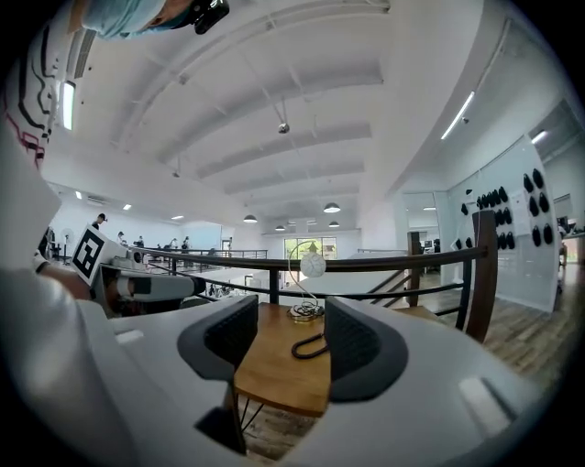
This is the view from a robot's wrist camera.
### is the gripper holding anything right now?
No, the jaws are open with nothing between them.

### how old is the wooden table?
Can't tell from a photo.

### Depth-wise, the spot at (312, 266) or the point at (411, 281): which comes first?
Comparing the spot at (312, 266) and the point at (411, 281), the smaller distance from the camera belongs to the spot at (312, 266).

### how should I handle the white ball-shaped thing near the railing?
Grip it gently and move slowly, since it could be fragile.

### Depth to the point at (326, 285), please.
The z-distance from the camera to the point at (326, 285) is 7.6 ft.

